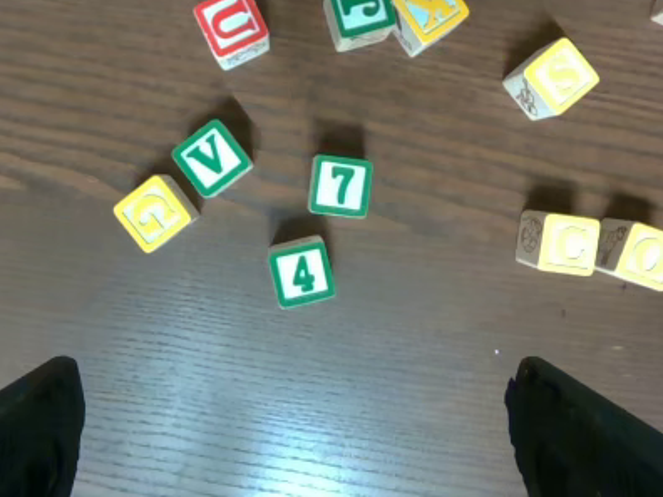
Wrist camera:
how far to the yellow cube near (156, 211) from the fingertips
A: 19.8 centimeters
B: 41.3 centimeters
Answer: A
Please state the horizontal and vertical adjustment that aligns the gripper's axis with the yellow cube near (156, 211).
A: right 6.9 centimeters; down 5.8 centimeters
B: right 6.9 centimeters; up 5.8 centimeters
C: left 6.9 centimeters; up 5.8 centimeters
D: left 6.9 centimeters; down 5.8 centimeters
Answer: D
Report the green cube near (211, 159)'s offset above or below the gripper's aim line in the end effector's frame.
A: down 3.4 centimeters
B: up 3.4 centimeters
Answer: A
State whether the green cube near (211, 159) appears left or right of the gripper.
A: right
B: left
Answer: B
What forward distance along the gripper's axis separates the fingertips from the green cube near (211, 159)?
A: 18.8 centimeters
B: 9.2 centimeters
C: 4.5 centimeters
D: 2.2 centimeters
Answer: A
